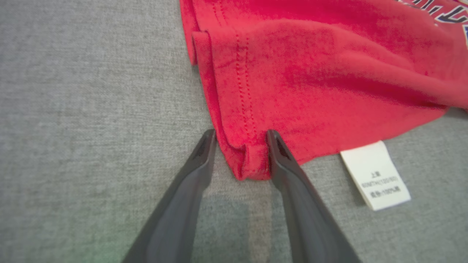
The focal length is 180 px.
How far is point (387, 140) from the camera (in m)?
0.11
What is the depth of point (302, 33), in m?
0.10
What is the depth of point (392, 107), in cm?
11.5
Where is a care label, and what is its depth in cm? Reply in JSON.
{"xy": [376, 175], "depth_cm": 9.6}
